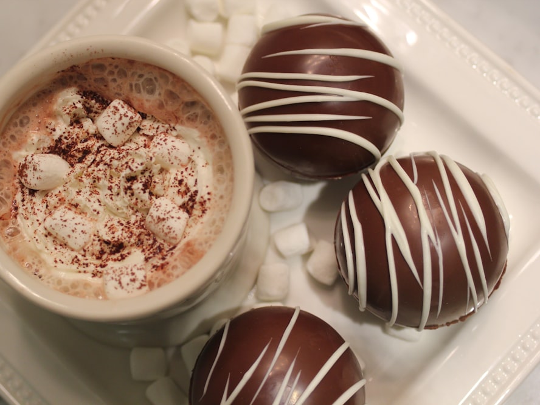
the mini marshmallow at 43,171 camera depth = 21.6 cm.
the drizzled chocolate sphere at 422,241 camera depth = 22.6 cm.
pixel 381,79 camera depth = 24.0 cm.
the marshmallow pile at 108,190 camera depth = 22.1 cm.
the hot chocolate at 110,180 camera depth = 22.0 cm.
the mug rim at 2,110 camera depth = 21.4 cm.
